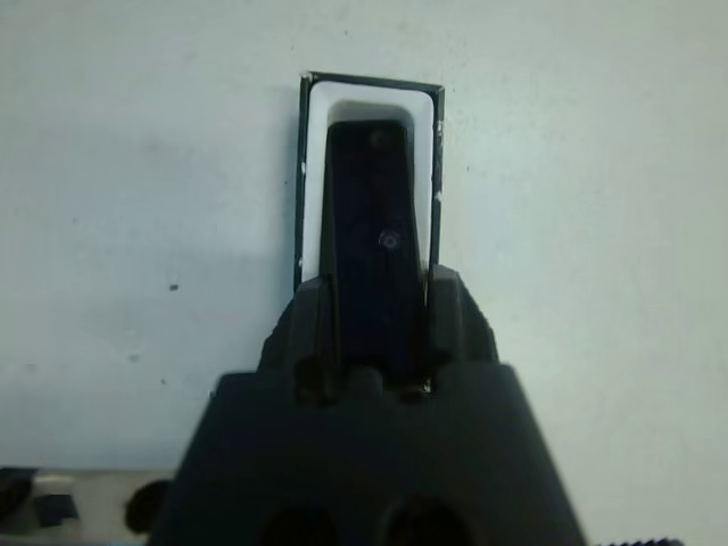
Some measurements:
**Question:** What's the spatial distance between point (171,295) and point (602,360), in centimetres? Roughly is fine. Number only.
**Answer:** 19

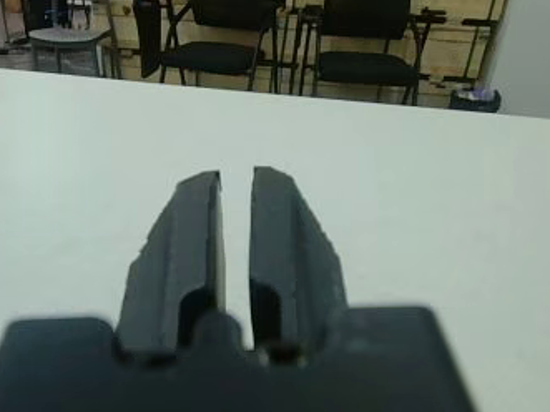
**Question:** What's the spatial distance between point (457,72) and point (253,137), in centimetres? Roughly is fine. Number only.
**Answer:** 252

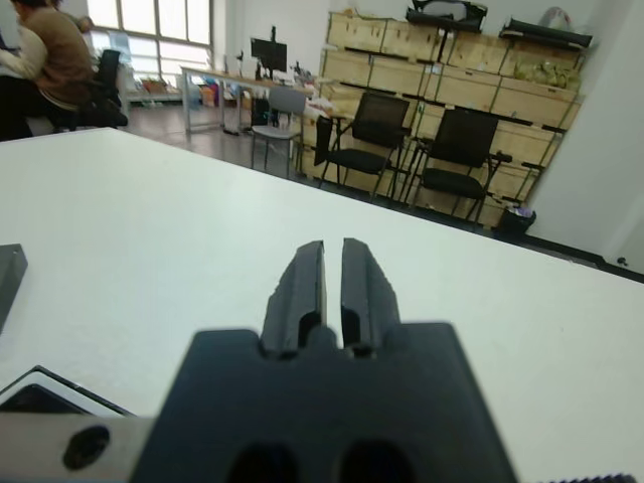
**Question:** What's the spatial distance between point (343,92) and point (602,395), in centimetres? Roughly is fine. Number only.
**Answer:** 331

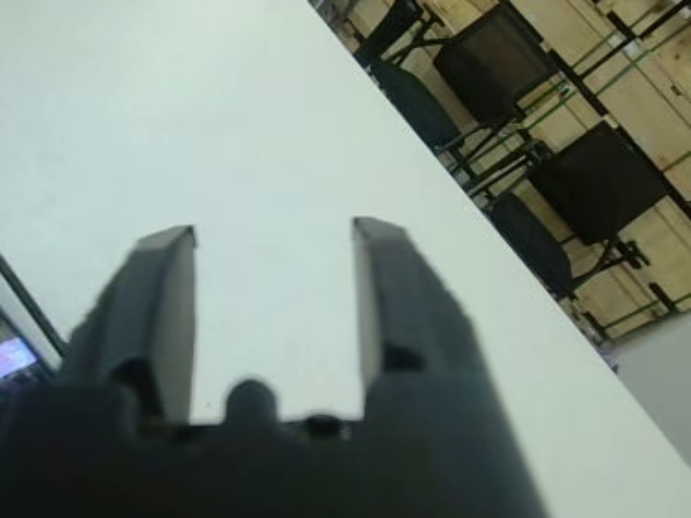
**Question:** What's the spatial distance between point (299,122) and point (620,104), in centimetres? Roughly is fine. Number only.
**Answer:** 259

